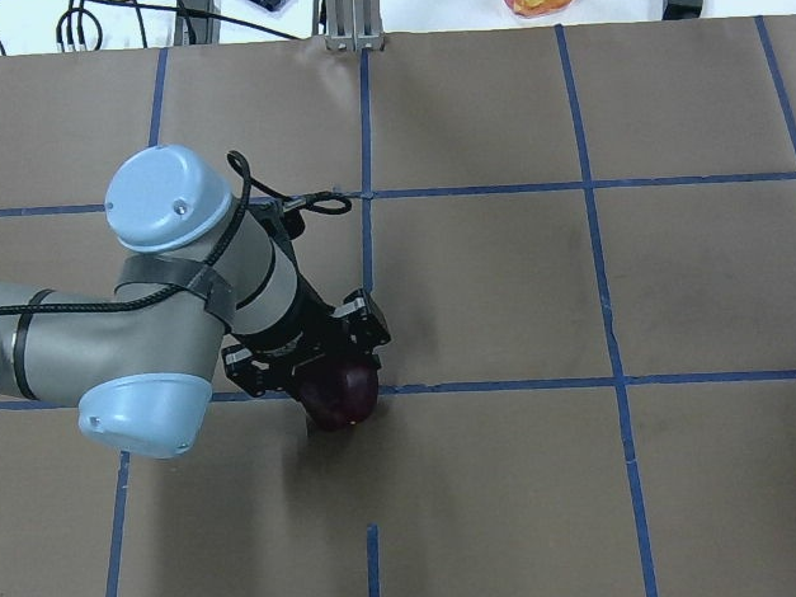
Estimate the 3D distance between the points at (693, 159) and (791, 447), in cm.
34.5
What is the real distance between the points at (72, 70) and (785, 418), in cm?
89.8
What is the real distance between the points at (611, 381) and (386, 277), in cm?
25.5
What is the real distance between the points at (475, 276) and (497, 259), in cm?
3.1
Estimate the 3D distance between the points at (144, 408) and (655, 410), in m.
0.53
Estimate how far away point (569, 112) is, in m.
1.01
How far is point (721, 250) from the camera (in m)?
0.93
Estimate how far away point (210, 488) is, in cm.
85.3
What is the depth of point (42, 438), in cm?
88.0
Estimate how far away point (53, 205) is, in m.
1.00
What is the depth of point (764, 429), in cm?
84.2
